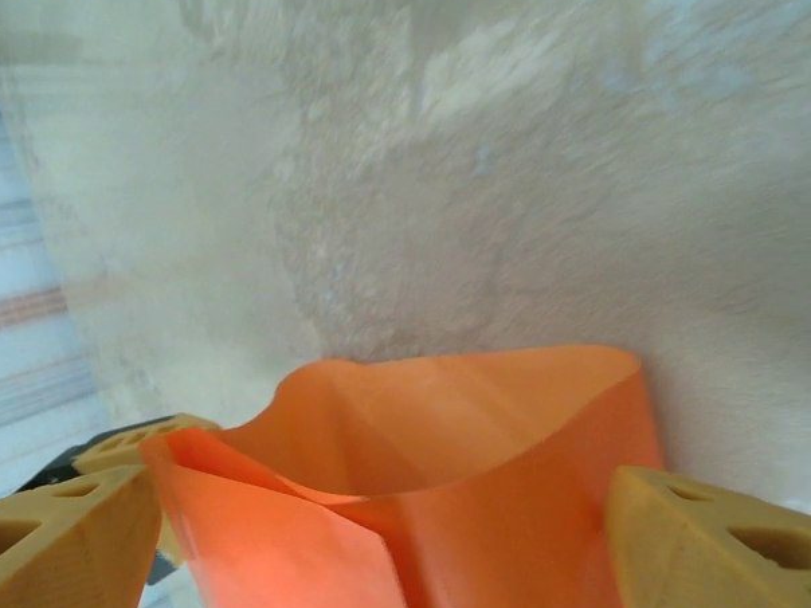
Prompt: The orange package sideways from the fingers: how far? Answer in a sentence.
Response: The TCP must translate sideways to align with the orange package, by 0.3 inches to the right.

